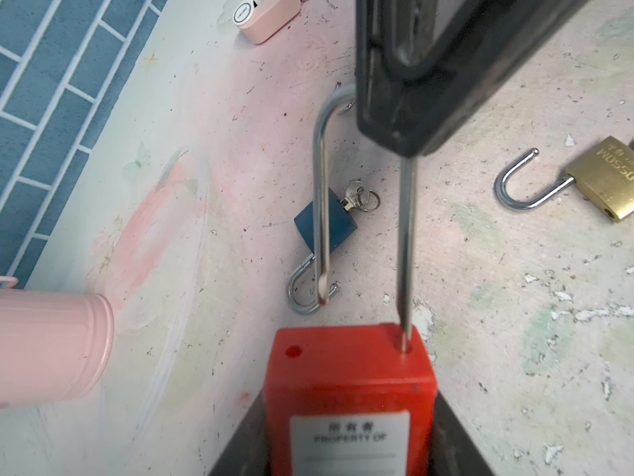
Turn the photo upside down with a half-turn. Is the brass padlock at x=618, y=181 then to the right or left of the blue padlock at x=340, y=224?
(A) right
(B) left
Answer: B
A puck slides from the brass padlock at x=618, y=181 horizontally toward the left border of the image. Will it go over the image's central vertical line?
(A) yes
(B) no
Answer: A
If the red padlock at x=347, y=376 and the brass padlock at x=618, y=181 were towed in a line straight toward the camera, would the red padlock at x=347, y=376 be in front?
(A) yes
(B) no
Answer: A
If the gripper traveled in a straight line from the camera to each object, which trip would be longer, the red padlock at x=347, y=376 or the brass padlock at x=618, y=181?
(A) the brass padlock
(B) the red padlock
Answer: A
